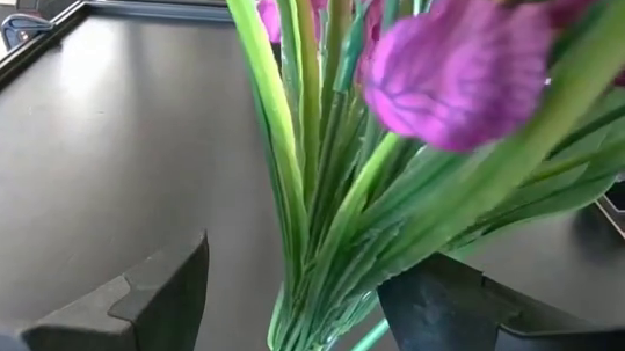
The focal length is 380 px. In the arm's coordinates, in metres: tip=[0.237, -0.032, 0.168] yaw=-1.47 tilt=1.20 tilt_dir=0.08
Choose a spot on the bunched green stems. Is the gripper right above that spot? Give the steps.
Bunched green stems: at (318, 199)
Where the gripper would land: (291, 243)
Error right in the picture: about 0.002 m
Error up in the picture: about -0.007 m, ignoring height (the point only appears above the landing spot because of the viewpoint)
Picture right, in the arm's axes = (cos(yaw), sin(yaw)) = (cos(-1.47), sin(-1.47)) = (0.101, -0.995)
Picture up, in the arm's axes = (-sin(yaw), cos(yaw)) = (0.995, 0.101)
Move = error right * picture right + error up * picture up = 0.002 * (0.101, -0.995) + (-0.007) * (0.995, 0.101) = (-0.007, -0.003) m
Goal = tip + move = (0.237, -0.032) + (-0.007, -0.003) = (0.230, -0.035) m
Length of the move = sqrt((-0.007)^2 + (-0.003)^2) = 0.008 m
Lined up (within 0.02 m)? 0.008 < 0.02, so yes
